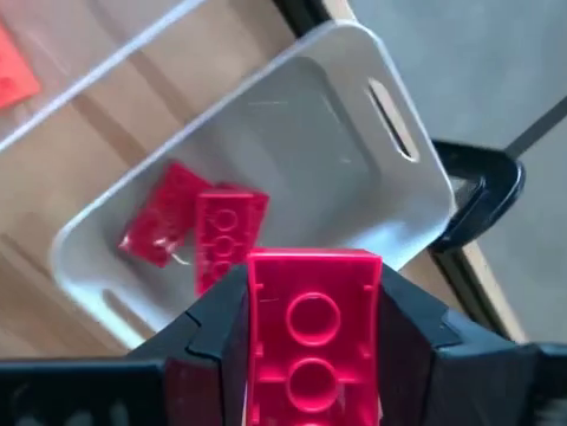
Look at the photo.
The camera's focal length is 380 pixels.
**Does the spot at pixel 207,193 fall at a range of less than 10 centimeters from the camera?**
nope

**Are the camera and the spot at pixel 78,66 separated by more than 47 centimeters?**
nope

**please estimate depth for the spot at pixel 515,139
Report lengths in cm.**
about 150.5 centimeters

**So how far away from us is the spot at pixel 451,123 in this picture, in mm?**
about 1389 millimeters

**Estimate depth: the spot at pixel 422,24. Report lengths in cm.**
about 125.4 centimeters

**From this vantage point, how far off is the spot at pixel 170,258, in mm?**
about 265 millimeters

